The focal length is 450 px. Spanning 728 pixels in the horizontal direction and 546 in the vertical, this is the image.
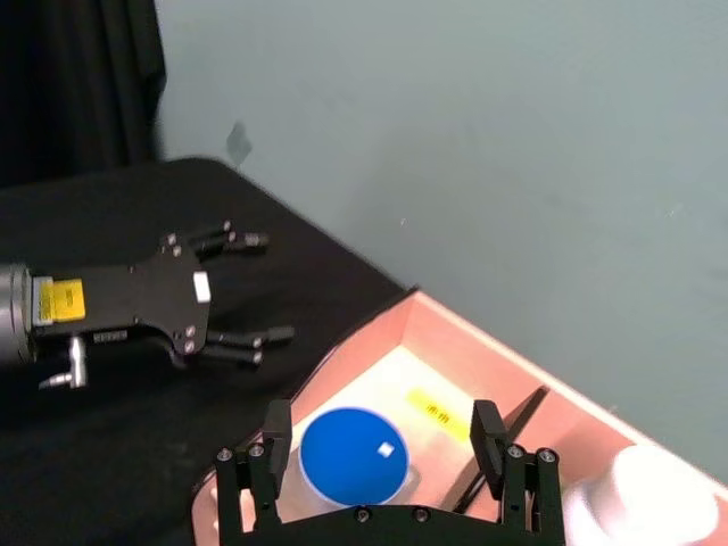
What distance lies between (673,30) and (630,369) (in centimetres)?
28.0

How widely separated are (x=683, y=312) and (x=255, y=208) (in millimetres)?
524

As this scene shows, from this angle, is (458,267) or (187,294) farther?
(458,267)

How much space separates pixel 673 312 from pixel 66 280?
0.449 metres

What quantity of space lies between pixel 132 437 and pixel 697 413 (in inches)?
18.57

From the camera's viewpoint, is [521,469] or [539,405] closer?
[521,469]

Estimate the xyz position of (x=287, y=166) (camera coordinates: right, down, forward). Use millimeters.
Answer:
(-109, -156, 653)

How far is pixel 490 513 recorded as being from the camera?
27.6 centimetres

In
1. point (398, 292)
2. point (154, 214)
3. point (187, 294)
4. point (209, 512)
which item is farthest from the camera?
point (154, 214)

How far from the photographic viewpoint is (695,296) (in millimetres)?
355

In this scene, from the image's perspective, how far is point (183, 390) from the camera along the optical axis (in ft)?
1.268

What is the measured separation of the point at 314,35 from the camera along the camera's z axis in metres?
0.529

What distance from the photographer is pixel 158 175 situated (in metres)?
0.682

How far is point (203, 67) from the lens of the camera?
2.332ft

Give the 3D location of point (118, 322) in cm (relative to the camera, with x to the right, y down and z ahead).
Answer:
(-14.3, 2.9, 26.2)

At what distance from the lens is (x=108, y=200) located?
603 mm

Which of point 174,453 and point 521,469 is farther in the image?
point 174,453

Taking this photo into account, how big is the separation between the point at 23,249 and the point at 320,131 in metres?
0.371

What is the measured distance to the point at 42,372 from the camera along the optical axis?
37.7 cm

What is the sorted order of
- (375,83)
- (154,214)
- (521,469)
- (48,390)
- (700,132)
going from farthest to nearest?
(154,214) > (375,83) > (48,390) > (700,132) > (521,469)

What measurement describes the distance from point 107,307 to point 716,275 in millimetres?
430

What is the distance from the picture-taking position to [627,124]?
13.59 inches

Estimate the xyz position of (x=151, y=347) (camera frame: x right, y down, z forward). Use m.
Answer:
(-0.197, 0.069, 0.418)
